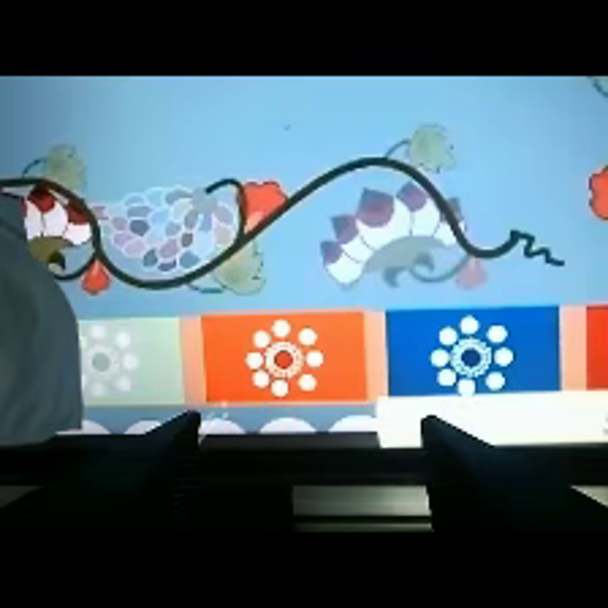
Is it the case that point (x=392, y=511) lies farther from the camera than point (x=443, y=479)? Yes
Are the camera and point (x=318, y=348) more than 70 cm apart? No
How far back from the lens is point (x=498, y=289)? Its depth is about 48.5 cm.
Depth estimate for point (x=446, y=378), please. That's 49.8 cm.
Report the depth value at point (x=470, y=308). The depth is 48.9 cm.
Tell me the distance between the camera and point (x=408, y=373). Approximately 50.2 cm.
Point (x=446, y=378) from point (x=392, y=511), distance? Roughly 11.7 cm in a straight line.
